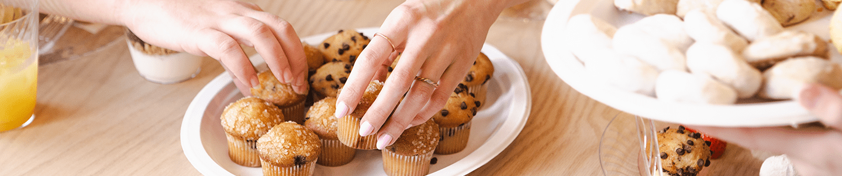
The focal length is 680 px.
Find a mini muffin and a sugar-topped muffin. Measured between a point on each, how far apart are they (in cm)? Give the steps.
Mini muffin: pixel (455, 121), depth ≈ 45.1 cm
Sugar-topped muffin: pixel (327, 134), depth ≈ 44.0 cm
Difference across the image ≈ 8.4 cm
Depth difference = 45.1 - 44.0 = 1.1 cm
Straight-line distance = √(difference across the image² + depth difference²) = √(8.4² + 1.1²) = 8.5 cm
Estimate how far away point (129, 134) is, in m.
0.47
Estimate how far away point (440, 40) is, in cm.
41.5
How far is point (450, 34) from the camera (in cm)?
42.4
